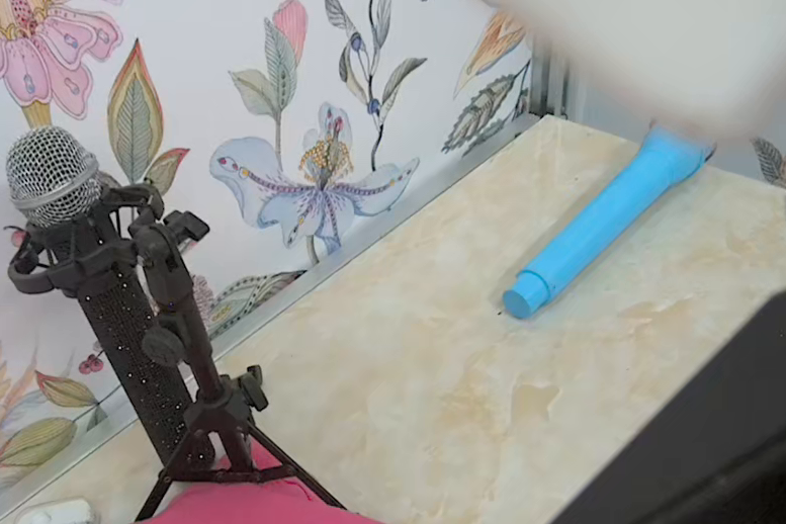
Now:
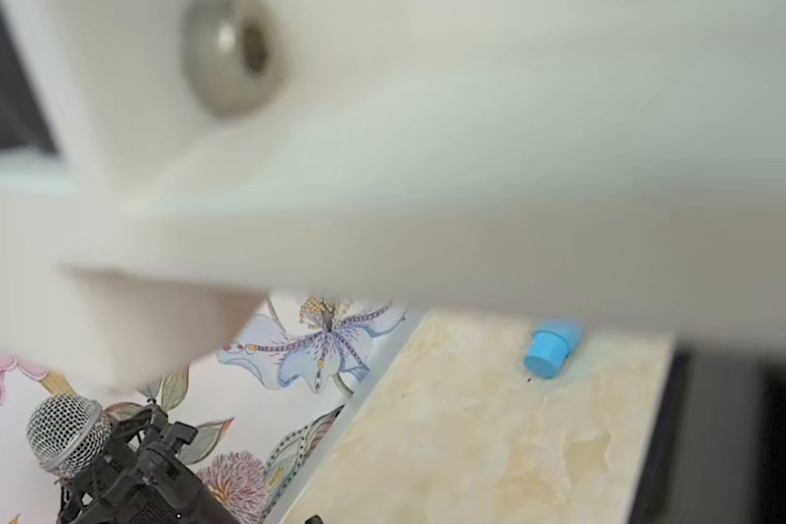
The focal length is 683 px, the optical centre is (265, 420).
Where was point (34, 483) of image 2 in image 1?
out of view
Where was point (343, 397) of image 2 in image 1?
[308, 262]
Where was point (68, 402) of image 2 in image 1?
[63, 142]
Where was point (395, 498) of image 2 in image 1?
[340, 376]
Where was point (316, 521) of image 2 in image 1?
[256, 371]
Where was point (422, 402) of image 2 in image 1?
[390, 296]
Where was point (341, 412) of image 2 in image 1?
[302, 276]
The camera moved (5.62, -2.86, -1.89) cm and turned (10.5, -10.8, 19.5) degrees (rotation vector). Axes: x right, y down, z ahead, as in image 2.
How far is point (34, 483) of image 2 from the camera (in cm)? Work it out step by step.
Same point in image 1: out of view, so can't triangulate
Estimated depth ≈ 50.0 cm
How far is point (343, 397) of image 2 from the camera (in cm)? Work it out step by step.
Same point in image 1: (308, 262)
Lens distortion: small, but non-square pixels can throw off triangulation
Estimated depth ≈ 65.6 cm
